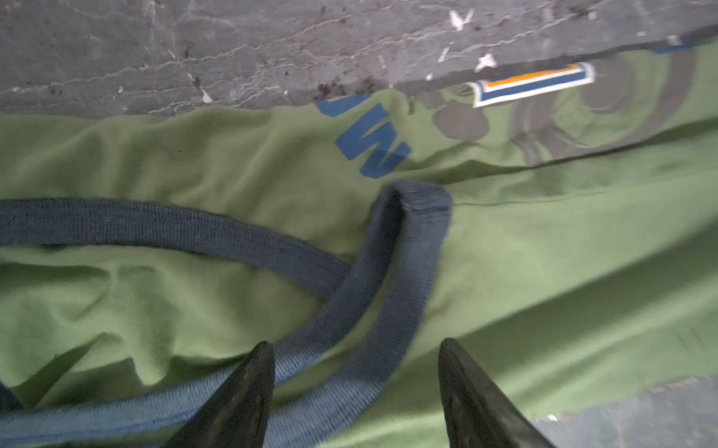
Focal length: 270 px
How far is the spot at pixel 351,171 from me, looking through this camera? A rough figure will do.
0.14 m
Find the distance between the spot at pixel 532,342 and the spot at pixel 400,43. A rough figure will do.
0.15 m
So how far away from us is the spot at pixel 660,364 in this picture? A rough figure will do.
0.16 m
Camera-wise, the spot at pixel 532,342 or the spot at pixel 252,357, which is closer?
The spot at pixel 252,357
What's the distance from my viewpoint to the spot at pixel 255,126? A rough figure will do.
0.13 m
Does the spot at pixel 282,225 sit beyond the 0.23 m mark from the camera?
Nope
